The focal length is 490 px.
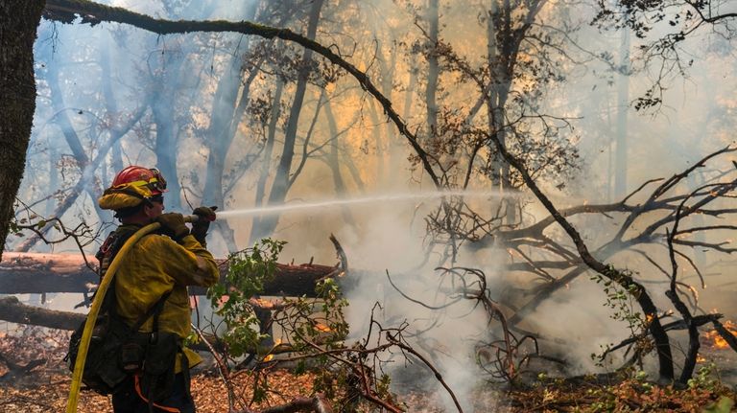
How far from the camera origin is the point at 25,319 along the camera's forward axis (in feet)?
22.7

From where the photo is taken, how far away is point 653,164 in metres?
28.5

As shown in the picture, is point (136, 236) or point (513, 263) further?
point (513, 263)

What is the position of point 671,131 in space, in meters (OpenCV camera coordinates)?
(17.35, -4.29, 28.20)

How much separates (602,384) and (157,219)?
518 cm

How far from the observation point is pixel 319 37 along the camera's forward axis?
1941cm

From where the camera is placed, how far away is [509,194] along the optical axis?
36.7 feet

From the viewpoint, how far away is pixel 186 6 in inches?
711

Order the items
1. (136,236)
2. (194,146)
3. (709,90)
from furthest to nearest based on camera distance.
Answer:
1. (709,90)
2. (194,146)
3. (136,236)

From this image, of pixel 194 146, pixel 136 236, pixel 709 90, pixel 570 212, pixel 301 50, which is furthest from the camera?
pixel 709 90

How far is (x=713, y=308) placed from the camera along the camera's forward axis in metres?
14.0

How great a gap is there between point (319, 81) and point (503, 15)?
35.8 ft

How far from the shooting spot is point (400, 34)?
20766 millimetres

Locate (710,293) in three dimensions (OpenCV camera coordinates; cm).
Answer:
(1101, 281, 1584)

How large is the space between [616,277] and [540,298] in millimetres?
2310

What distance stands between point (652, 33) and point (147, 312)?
3045 cm

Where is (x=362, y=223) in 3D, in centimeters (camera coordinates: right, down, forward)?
(-25, 69, 1961)

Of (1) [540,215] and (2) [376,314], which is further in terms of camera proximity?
(1) [540,215]

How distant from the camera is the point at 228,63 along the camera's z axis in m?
19.7

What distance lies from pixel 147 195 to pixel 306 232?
65.9 feet

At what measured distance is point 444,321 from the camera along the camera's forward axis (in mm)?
8047

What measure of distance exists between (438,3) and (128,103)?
12.8 meters

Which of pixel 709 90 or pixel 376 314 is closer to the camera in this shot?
pixel 376 314
